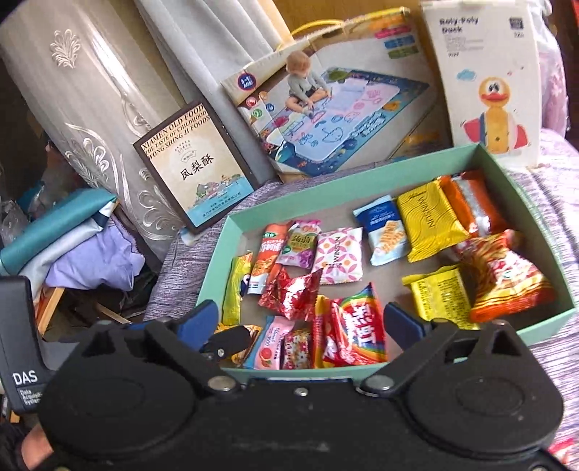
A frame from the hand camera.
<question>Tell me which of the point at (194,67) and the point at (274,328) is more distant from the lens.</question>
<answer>The point at (194,67).</answer>
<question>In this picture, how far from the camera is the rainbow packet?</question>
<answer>22.8cm.</answer>
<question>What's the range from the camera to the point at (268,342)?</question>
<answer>27.2cm.</answer>
